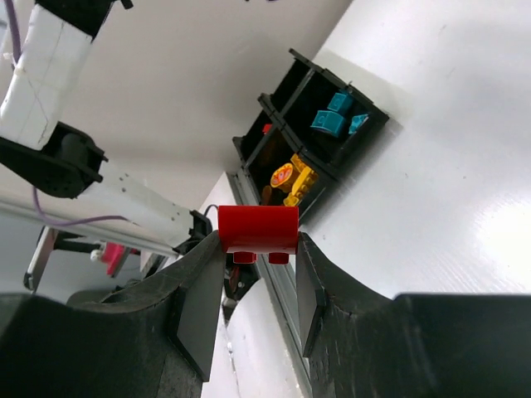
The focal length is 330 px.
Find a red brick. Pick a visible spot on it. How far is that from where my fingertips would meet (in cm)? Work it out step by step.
Where the fingertips would meet: at (259, 238), depth: about 14.9 cm
Red brick: at (257, 225), depth: about 12.8 cm
Ahead = object depth - fingertip depth = 12.8 - 14.9 = -2.1 cm
Right of the fingertips: about 0.0 cm
Down from the fingertips: about -0.8 cm
Distance = sqrt(ahead^2 + right^2 + down^2) = sqrt((-2.1)^2 + 0.0^2 + (-0.8)^2) = 2.2 cm
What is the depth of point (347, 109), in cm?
57.2
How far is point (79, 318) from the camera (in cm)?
4.2
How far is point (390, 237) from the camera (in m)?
0.428
